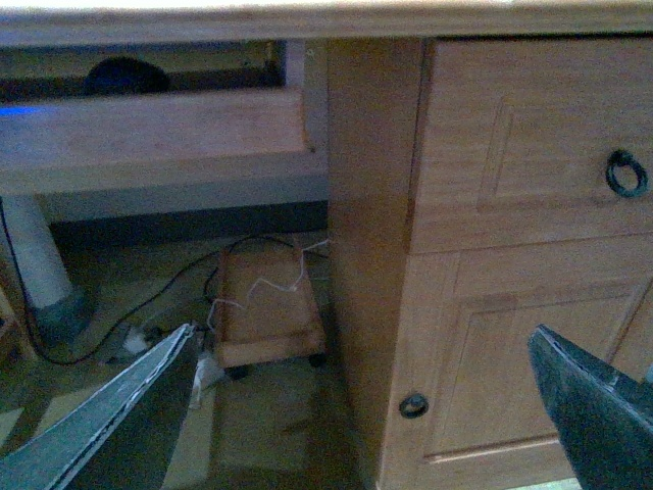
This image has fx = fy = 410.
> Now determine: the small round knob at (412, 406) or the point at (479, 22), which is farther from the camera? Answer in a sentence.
The small round knob at (412, 406) sits farther back.
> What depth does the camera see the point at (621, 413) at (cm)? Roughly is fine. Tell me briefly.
Depth: 7 centimeters.
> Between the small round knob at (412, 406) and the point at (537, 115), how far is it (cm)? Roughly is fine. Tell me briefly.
~40 centimeters
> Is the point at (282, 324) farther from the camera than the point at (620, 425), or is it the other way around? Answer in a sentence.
The point at (282, 324) is the farther one.
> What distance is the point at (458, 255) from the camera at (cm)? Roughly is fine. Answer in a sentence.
It's roughly 42 centimeters from the lens.
